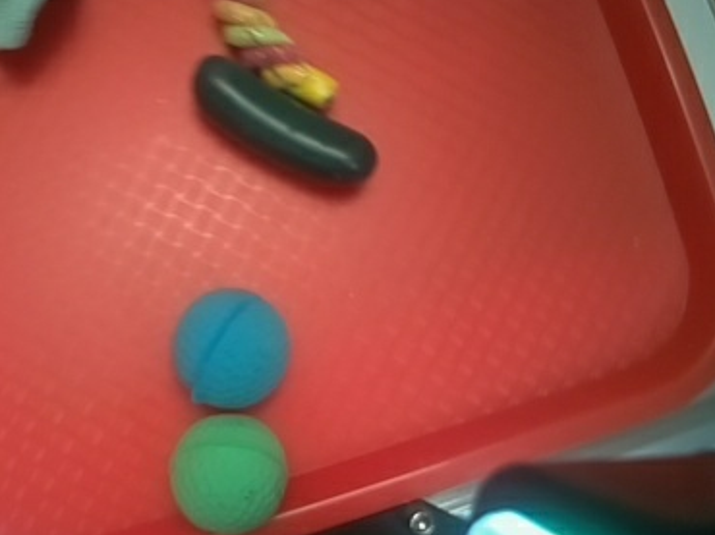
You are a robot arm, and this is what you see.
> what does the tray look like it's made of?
textured plastic
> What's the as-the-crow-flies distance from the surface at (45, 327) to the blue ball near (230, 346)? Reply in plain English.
Looks like 7.8 cm.
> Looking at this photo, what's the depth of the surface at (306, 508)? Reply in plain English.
That's 21.8 cm.
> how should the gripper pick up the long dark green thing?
grip across its middle, from the sides
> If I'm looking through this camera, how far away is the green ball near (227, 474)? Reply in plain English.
The depth is 19.3 cm.
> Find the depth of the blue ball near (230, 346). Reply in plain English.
20.0 cm, roughly.
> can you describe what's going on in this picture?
a red tray holds a blue ball, a green ball, a dark green cucumber-like object and a colorful twisted piece beside it. something pale pokes in at the top left corner, and part of the gripper shows at the bottom right.
